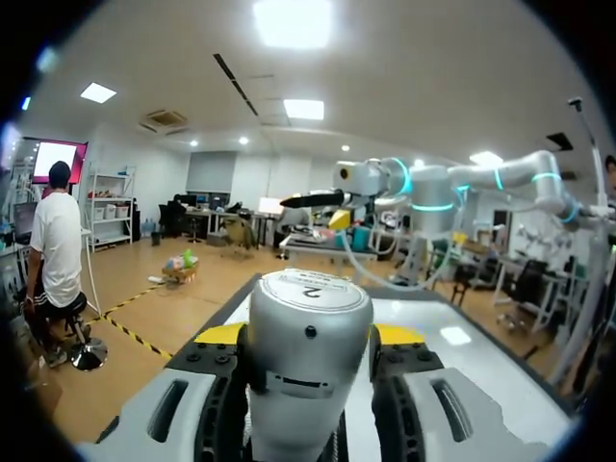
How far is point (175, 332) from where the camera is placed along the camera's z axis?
3.947 ft

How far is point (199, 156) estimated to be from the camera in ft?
15.186

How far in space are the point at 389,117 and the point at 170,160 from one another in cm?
519.1

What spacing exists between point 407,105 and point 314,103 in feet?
4.425

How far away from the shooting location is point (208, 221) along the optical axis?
4.688m

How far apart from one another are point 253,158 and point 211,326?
5.148m

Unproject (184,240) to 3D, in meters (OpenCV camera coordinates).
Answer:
(-3.121, 0.045, 4.253)

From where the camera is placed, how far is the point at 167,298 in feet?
5.380

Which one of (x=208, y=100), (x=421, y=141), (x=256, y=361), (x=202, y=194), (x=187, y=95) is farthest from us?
(x=202, y=194)

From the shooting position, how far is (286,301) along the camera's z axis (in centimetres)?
6.7

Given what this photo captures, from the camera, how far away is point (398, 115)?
8.108 ft

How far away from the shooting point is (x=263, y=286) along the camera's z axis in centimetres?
7.7

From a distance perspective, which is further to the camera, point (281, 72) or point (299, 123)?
point (299, 123)

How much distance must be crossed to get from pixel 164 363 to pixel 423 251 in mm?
2539

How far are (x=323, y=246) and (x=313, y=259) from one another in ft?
7.662

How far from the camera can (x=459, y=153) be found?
3.040 metres

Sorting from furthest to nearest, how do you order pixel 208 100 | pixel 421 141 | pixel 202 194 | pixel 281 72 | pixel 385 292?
pixel 202 194 → pixel 421 141 → pixel 208 100 → pixel 281 72 → pixel 385 292

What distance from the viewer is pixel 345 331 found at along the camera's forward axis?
0.065 m

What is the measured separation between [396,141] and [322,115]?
1571 mm

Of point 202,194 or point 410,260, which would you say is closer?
point 410,260

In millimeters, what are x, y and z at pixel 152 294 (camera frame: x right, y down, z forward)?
(-1714, 596, 1623)

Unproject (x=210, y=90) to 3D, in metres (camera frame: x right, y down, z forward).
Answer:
(-1.463, -2.102, 2.065)

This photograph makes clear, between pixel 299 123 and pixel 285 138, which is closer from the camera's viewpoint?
pixel 299 123
